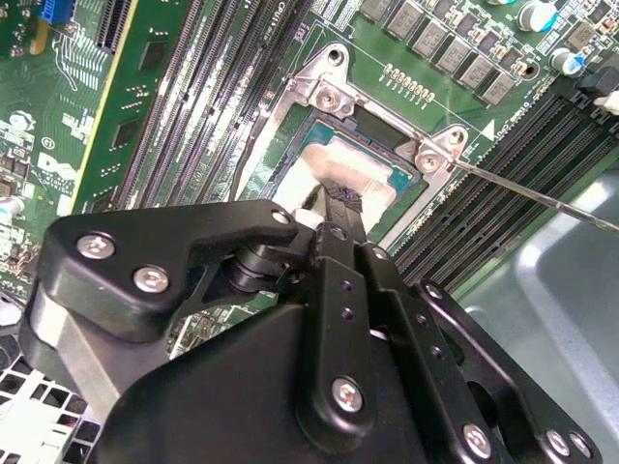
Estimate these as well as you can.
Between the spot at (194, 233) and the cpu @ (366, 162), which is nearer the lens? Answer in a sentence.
Of the cpu @ (366, 162) and the spot at (194, 233), nearest the camera position is the spot at (194, 233).

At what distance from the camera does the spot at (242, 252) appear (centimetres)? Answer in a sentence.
From the lens, the spot at (242, 252) is about 10.6 centimetres away.

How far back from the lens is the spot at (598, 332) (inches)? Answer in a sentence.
The z-distance from the camera to the spot at (598, 332) is 5.4 inches.

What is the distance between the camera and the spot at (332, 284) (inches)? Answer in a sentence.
The distance between the lens and the spot at (332, 284) is 3.5 inches.

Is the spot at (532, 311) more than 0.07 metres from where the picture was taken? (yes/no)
Yes

